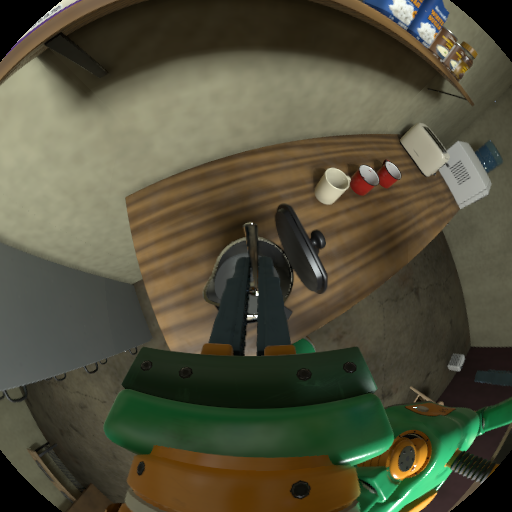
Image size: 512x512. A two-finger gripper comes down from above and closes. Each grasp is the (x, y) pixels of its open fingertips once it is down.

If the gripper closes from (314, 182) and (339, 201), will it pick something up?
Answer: No

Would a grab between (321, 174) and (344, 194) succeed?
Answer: Yes

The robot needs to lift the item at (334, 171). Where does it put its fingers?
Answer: [[321, 174], [345, 192]]

